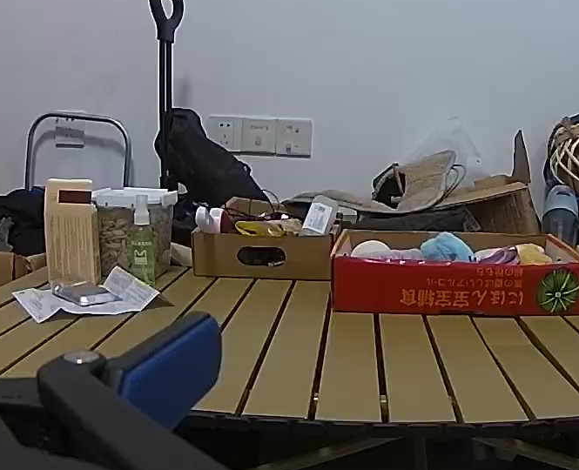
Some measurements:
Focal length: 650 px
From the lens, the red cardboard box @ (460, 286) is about 78.3 cm away.
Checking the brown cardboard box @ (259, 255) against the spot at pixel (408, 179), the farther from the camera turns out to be the spot at pixel (408, 179).
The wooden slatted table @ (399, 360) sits 63.8 cm from the camera.
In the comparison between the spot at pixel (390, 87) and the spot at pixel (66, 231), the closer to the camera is the spot at pixel (66, 231).
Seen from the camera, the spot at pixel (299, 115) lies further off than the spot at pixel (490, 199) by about 39.4 cm.
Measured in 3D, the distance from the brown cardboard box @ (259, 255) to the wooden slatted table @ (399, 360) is 39.1 cm.
